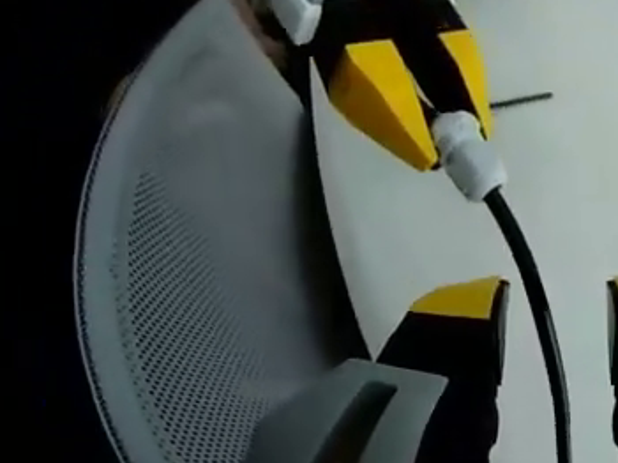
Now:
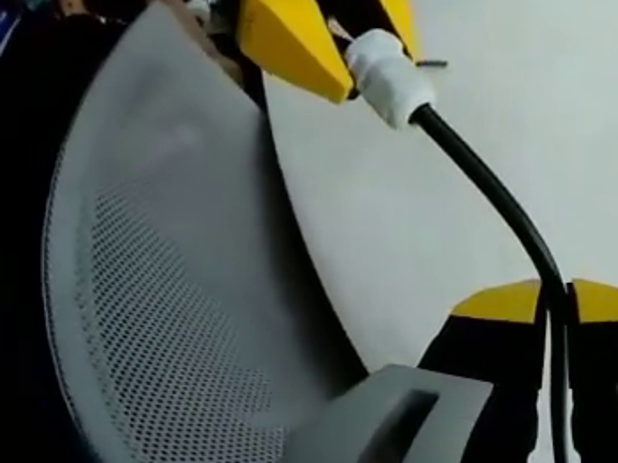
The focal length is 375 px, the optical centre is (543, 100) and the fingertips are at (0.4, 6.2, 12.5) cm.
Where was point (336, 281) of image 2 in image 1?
[358, 280]
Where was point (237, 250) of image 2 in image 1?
[265, 235]
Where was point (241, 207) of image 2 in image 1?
[274, 197]
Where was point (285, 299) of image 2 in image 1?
[302, 285]
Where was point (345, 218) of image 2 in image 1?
[376, 225]
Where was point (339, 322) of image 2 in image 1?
[354, 315]
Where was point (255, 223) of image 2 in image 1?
[283, 212]
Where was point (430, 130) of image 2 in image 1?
[493, 206]
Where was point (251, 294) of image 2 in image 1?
[270, 275]
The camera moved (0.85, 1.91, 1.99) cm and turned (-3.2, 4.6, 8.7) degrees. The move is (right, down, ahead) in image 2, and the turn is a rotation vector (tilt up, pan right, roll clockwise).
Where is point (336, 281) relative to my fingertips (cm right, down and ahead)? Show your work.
Match in image 1: (358, 280)
Lens distortion: too large to triangulate
Depth by eye ≈ 21.0 cm
Right of the camera ≈ -14.4 cm
Down from the camera ≈ 12.6 cm
From the fingertips = (right, down, depth) - fingertips = (-14.4, 12.6, 21.0) - (0.4, 6.2, 12.5) = (-14.8, 6.4, 8.5) cm
Between the fingers? no
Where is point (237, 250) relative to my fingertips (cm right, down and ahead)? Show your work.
Match in image 1: (265, 235)
Lens distortion: too large to triangulate
Depth by eye ≈ 18.8 cm
Right of the camera ≈ -22.3 cm
Down from the camera ≈ 10.9 cm
From the fingertips = (right, down, depth) - fingertips = (-22.3, 10.9, 18.8) - (0.4, 6.2, 12.5) = (-22.7, 4.7, 6.3) cm
Between the fingers? no
